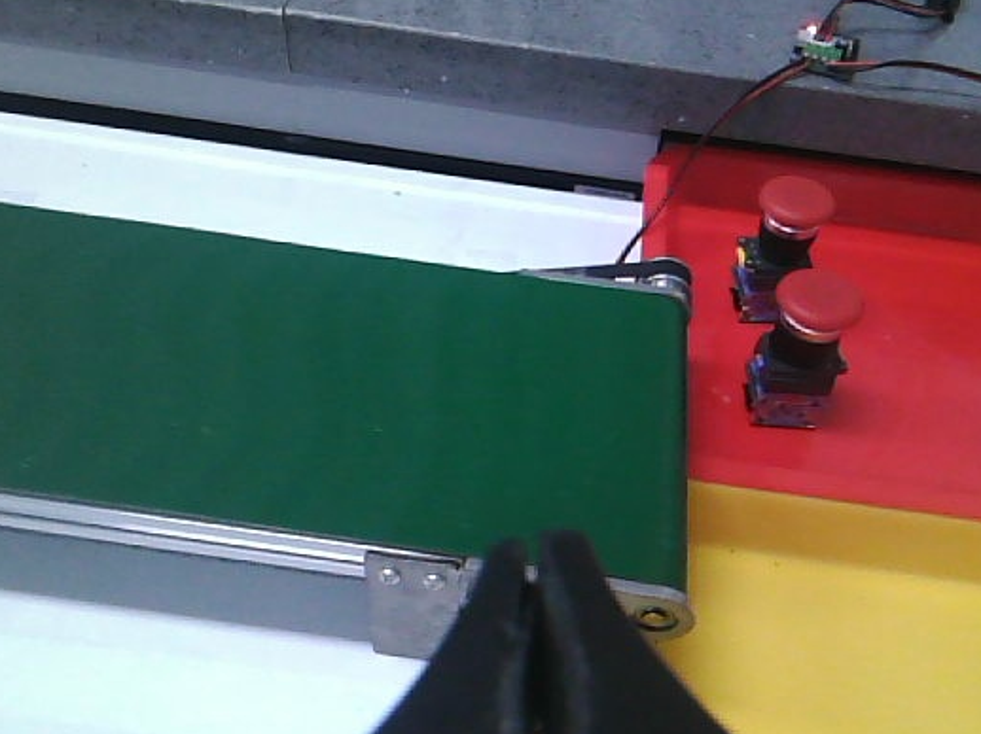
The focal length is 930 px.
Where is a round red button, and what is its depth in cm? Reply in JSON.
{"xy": [792, 199], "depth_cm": 46.5}
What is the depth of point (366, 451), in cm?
34.7
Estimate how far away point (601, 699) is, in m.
0.078
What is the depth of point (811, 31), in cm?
52.5
